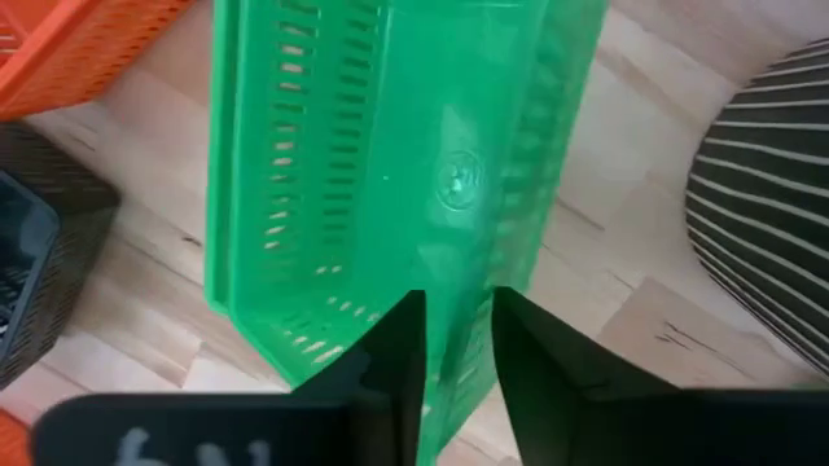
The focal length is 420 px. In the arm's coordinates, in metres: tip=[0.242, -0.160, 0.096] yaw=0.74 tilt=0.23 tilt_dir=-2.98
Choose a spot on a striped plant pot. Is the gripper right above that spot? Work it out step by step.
Striped plant pot: at (758, 180)
Spot straight below the gripper: (458, 306)
Error right in the picture ≈ 0.095 m
Error up in the picture ≈ 0.028 m
Picture right, in the arm's axes = (cos(yaw), sin(yaw)) = (cos(0.74), sin(0.74)) = (0.738, 0.674)
Picture up, in the arm's axes = (-sin(yaw), cos(yaw)) = (-0.674, 0.738)
Move = error right × picture right + error up × picture up = 0.095 × (0.738, 0.674) + 0.028 × (-0.674, 0.738) = (0.051, 0.085) m
New position = tip + move = (0.242, -0.160) + (0.051, 0.085) = (0.293, -0.075) m
Length of the move = √(0.051² + 0.085²) = 0.099 m
Lined up (within 0.02 m)? 0.099 ≥ 0.02, so no
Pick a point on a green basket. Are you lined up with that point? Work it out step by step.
Green basket: at (395, 102)
Spot straight below the gripper: (458, 306)
Error right in the picture ≈ -0.037 m
Error up in the picture ≈ 0.057 m
Picture right, in the arm's axes = (cos(yaw), sin(yaw)) = (cos(0.74), sin(0.74)) = (0.738, 0.674)
Picture up, in the arm's axes = (-sin(yaw), cos(yaw)) = (-0.674, 0.738)
Move = error right × picture right + error up × picture up = -0.037 × (0.738, 0.674) + 0.057 × (-0.674, 0.738) = (-0.066, 0.017) m
New position = tip + move = (0.242, -0.160) + (-0.066, 0.017) = (0.176, -0.143) m
Length of the move = √((-0.066)² + 0.017²) = 0.068 m
Lined up (within 0.02 m)? 0.068 ≥ 0.02, so no
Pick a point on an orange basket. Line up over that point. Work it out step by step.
Orange basket: at (73, 40)
Spot straight below the gripper: (458, 306)
Error right in the picture ≈ -0.162 m
Error up in the picture ≈ 0.080 m
Picture right, in the arm's axes = (cos(yaw), sin(yaw)) = (cos(0.74), sin(0.74)) = (0.738, 0.674)
Picture up, in the arm's axes = (-sin(yaw), cos(yaw)) = (-0.674, 0.738)
Move = error right × picture right + error up × picture up = -0.162 × (0.738, 0.674) + 0.080 × (-0.674, 0.738) = (-0.173, -0.050) m
New position = tip + move = (0.242, -0.160) + (-0.173, -0.050) = (0.069, -0.210) m
Length of the move = √((-0.173)² + (-0.050)²) = 0.180 m
Lined up to begin with (within 0.02 m)? 0.180 ≥ 0.02, so no
